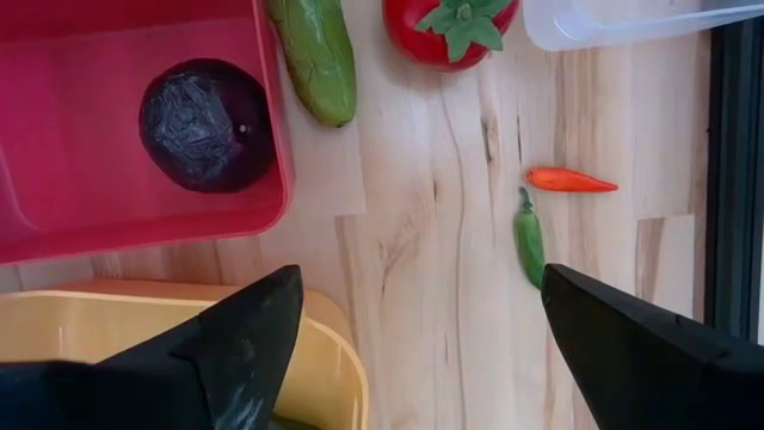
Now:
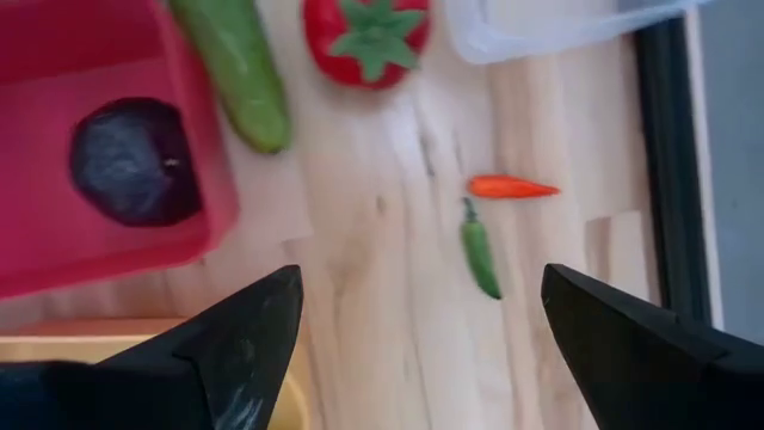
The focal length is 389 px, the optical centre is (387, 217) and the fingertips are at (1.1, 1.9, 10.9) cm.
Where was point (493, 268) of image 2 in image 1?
[542, 260]
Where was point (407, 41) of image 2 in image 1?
[493, 21]
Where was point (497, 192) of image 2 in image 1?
[554, 185]
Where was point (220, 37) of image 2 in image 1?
[300, 3]
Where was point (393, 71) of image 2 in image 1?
[474, 51]
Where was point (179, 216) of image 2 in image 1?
[242, 184]
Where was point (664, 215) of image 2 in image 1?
[721, 221]
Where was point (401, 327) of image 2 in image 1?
[445, 312]
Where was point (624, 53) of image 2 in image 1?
[701, 49]
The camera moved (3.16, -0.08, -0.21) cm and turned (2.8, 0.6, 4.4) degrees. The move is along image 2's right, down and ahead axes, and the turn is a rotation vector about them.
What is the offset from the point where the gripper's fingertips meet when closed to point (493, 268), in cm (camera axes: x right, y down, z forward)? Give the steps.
In image 1: (542, 260)
Lens distortion: small
Corrected for the turn = (542, 260) rotated by (-2.8, -0.6, -4.4) degrees = (542, 267)
Shift in x = 542 − 493 = 49 px
Pixels from centre = 542 − 387 = 155 px
Depth = (focal length × move right − pixels from centre × move ahead) ÷ shift = (389 × 3.16 − 155 × (-0.21)) ÷ 49 = (1229.24 − (-32.55)) ÷ 49 = 1261.79 ÷ 49 = 25.8 cm
Right of the camera = (x − centre x) × depth ÷ focal length = (493 − 387) × 25.8 ÷ 389 = 7.0 cm
Down from the camera = (y − centre y) × depth ÷ focal length = (268 − 217) × 25.8 ÷ 389 = 3.4 cm
Offset = (right, down, depth) − fingertips = (7.0, 3.4, 25.8) − (1.1, 1.9, 10.9) = (5.9, 1.5, 14.9) cm
Between the fingers? no
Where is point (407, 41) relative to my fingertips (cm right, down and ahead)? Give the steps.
In image 1: (493, 21)
Lens distortion: small
Corrected for the turn = (493, 21) rotated by (-2.8, -0.6, -4.4) degrees = (472, 38)
Shift in x = 472 − 407 = 65 px
Pixels from centre = 472 − 387 = 85 px
Depth = (focal length × move right − pixels from centre × move ahead) ÷ shift = (389 × 3.16 − 85 × (-0.21)) ÷ 65 = (1229.24 − (-17.85)) ÷ 65 = 1247.09 ÷ 65 = 19.2 cm
Right of the camera = (x − centre x) × depth ÷ focal length = (407 − 387) × 19.2 ÷ 389 = 1.0 cm
Down from the camera = (y − centre y) × depth ÷ focal length = (41 − 217) × 19.2 ÷ 389 = -8.7 cm
Offset = (right, down, depth) − fingertips = (1.0, -8.7, 19.2) − (1.1, 1.9, 10.9) = (-0.1, -10.6, 8.3) cm
Between the fingers? no
